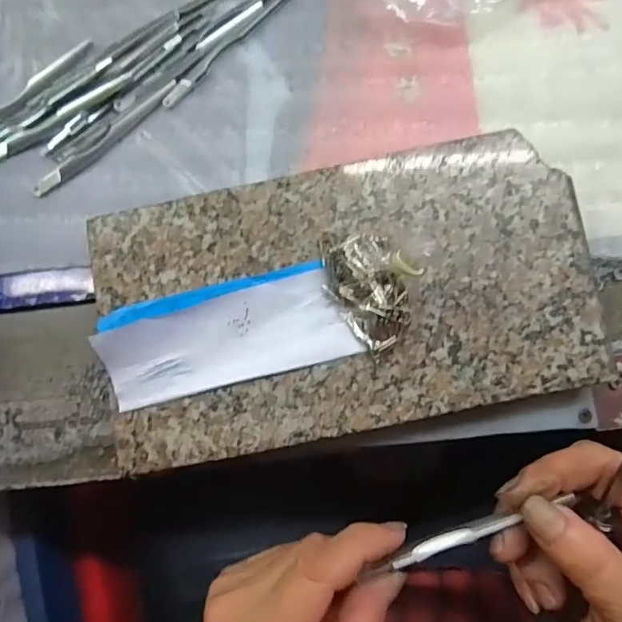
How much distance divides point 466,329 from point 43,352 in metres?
0.23

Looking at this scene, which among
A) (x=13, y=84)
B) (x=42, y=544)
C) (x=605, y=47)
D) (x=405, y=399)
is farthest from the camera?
(x=42, y=544)

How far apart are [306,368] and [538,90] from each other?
7.93 inches

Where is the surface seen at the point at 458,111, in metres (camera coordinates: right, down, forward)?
(0.083, -0.112, 0.279)

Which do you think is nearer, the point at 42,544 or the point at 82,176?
the point at 82,176

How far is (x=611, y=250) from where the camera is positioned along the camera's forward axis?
255mm

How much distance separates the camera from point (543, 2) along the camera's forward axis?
282 mm

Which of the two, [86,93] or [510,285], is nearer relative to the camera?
[510,285]

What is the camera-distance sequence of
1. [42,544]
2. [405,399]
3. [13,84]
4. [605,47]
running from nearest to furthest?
[405,399], [605,47], [13,84], [42,544]

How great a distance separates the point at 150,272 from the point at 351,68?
163mm

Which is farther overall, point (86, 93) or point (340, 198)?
point (86, 93)

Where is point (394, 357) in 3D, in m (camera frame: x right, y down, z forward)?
(0.041, 0.023, 0.238)

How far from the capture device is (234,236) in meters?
0.26

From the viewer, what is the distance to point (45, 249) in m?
0.29

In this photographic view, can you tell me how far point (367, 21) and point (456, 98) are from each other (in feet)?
0.23

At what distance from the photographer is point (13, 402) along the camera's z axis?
289 mm

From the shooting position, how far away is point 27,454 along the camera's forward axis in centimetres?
28.5

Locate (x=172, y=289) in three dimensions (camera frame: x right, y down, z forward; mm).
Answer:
(-69, -11, 254)

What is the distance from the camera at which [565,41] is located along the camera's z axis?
27.8cm

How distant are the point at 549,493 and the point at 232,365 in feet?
0.51

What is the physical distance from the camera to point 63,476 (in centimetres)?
28.1

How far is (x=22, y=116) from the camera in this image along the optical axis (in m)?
0.30

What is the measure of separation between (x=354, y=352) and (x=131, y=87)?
0.20 m
